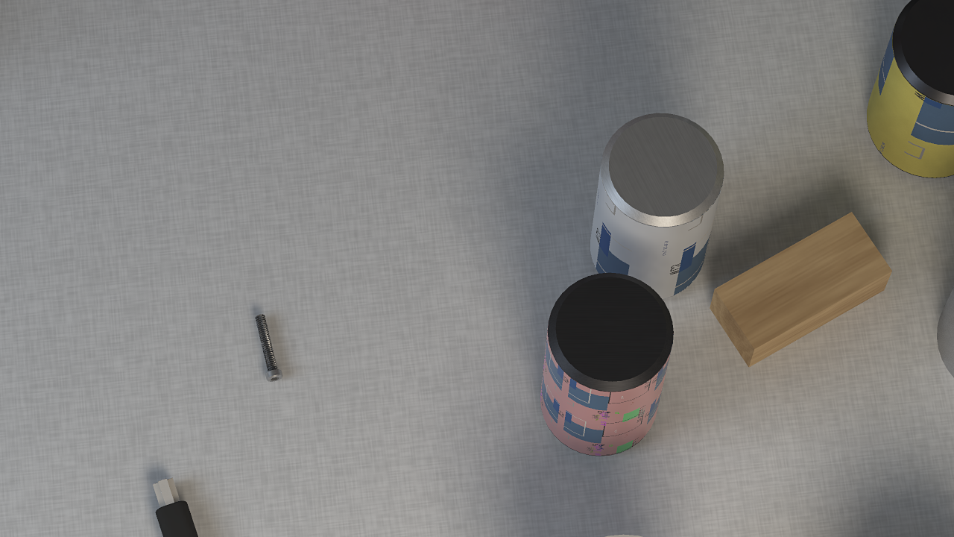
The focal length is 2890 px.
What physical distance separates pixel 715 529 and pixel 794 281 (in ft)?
0.477

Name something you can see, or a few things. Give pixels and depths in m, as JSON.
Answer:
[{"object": "can", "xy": [656, 201], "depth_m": 1.534}]

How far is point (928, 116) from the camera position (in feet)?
5.234

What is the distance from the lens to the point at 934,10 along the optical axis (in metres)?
1.589

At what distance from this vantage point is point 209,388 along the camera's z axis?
162.2 centimetres

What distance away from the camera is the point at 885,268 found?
1.619 m

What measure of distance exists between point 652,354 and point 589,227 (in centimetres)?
17.2

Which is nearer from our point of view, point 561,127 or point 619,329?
point 619,329

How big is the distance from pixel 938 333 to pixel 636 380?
223 millimetres

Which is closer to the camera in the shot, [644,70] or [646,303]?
[646,303]

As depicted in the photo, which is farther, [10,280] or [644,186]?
[10,280]

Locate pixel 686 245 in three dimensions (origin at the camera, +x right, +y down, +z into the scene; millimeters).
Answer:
(114, -12, 1568)

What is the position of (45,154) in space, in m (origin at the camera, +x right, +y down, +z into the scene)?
(-0.250, -0.066, 1.671)

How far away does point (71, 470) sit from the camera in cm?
160.3

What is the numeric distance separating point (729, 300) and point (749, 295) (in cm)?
1.2

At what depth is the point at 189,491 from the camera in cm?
160.0

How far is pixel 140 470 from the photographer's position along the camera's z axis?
1.604 metres

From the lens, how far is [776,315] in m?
1.608
